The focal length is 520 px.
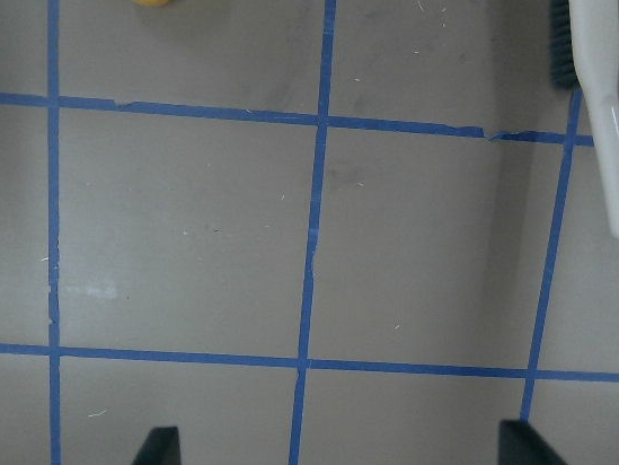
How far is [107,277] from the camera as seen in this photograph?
0.495 meters

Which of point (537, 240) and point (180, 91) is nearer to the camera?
point (180, 91)

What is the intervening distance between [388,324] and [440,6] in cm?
30.0

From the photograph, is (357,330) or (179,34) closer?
(179,34)

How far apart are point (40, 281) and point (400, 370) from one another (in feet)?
1.195

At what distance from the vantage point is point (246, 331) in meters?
0.513

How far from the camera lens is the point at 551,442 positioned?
554 millimetres

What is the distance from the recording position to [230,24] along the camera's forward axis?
1.533 feet

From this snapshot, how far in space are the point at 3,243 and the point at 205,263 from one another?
0.622ft

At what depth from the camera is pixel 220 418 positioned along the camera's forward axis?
1.724 feet

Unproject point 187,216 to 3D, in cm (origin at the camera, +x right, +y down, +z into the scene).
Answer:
(-11.5, -1.5, 49.1)

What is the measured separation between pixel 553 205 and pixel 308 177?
23.9 centimetres

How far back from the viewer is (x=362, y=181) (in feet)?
1.629

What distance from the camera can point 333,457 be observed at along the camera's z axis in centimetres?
54.1

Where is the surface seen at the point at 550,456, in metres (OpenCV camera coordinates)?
(0.056, 0.052, 0.122)

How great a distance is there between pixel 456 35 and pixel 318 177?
0.582 ft

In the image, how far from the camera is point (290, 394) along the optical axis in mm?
526

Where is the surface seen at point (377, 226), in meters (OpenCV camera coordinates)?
(0.065, -0.006, 0.504)

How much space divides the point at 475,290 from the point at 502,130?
0.156 m

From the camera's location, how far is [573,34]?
0.445 meters

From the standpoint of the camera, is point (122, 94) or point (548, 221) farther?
point (548, 221)
